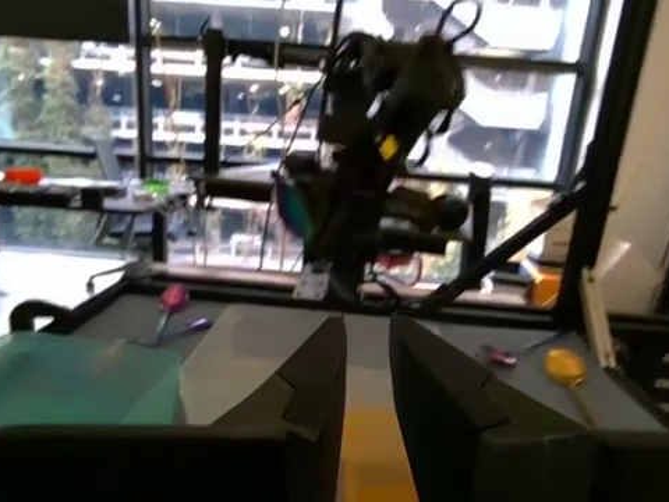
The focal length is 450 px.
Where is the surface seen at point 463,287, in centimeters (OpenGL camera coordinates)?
(20.6, -6.0, -72.7)

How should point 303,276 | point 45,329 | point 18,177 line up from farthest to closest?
1. point 18,177
2. point 303,276
3. point 45,329

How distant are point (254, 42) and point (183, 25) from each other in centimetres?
234.3

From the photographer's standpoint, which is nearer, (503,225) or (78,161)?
(78,161)

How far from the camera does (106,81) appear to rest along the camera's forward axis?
324.1cm

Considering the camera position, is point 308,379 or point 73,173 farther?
point 73,173

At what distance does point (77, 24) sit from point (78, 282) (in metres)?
1.797

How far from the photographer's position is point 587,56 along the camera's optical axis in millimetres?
3279

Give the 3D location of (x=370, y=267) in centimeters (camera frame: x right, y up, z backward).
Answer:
(5.9, -2.7, -75.7)

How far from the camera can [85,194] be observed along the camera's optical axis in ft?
6.501

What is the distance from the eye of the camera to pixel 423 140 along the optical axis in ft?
1.578

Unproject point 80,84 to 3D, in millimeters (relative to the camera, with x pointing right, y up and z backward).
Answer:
(-1860, 1217, -3239)

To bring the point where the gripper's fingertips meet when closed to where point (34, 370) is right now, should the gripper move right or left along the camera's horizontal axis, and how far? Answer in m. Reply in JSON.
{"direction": "left", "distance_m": 0.305}

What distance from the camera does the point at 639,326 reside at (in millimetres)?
730

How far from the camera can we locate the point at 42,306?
58.7 centimetres

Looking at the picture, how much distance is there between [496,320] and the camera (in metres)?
0.731

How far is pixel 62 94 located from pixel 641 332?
377.6 centimetres

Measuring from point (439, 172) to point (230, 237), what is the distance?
1.684 meters

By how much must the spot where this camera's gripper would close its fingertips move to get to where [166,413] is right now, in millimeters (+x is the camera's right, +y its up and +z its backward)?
(-160, -128, -294)

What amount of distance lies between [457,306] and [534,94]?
10.528 feet

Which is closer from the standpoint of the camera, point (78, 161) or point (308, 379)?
point (308, 379)

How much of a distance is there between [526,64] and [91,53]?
3.168 meters

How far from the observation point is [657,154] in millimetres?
3108

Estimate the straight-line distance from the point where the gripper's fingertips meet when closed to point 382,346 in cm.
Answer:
52.5

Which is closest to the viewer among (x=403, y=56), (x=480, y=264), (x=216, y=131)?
(x=403, y=56)

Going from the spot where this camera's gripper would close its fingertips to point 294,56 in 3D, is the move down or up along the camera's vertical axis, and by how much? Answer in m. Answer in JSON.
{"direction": "up", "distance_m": 0.528}

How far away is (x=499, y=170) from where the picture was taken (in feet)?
11.750
